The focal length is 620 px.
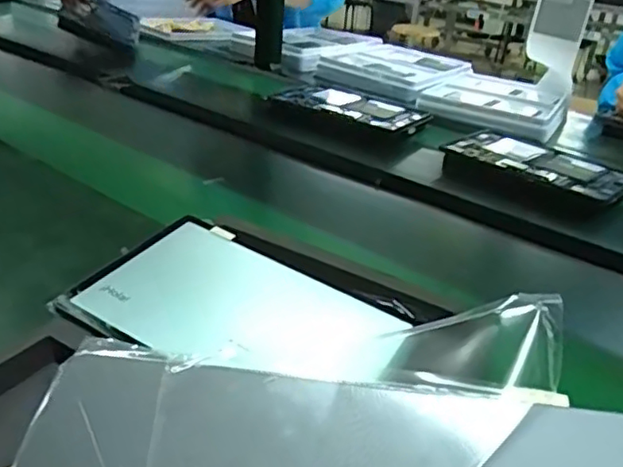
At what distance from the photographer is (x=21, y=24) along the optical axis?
1.814 m

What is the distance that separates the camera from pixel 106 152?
37.44 inches

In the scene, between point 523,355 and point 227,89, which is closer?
point 523,355

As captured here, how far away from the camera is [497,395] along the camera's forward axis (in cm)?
24.8

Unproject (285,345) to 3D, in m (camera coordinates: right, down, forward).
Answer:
(-0.023, 0.101, 0.559)

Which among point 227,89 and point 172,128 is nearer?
point 172,128

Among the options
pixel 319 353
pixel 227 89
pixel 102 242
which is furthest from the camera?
pixel 227 89

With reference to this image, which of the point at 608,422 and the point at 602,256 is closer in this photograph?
the point at 608,422

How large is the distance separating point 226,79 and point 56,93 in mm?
362

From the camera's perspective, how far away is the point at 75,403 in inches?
11.14

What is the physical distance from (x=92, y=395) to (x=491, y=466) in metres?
0.176

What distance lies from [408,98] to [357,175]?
0.474 m

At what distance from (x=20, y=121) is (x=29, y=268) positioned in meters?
0.507

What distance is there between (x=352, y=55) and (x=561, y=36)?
520 millimetres

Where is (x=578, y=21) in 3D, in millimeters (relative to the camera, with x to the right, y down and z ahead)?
(481, -381, 1121)

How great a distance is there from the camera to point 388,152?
108.8cm

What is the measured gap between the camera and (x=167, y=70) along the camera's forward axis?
147.8 cm

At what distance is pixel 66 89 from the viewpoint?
1287mm

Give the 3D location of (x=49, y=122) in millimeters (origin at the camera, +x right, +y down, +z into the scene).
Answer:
(-431, -182, 1026)

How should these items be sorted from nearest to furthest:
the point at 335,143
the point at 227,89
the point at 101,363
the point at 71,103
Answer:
the point at 101,363, the point at 335,143, the point at 71,103, the point at 227,89

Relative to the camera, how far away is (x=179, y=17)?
1821 millimetres

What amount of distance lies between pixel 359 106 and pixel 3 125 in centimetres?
62.0

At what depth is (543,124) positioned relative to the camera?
3.781ft
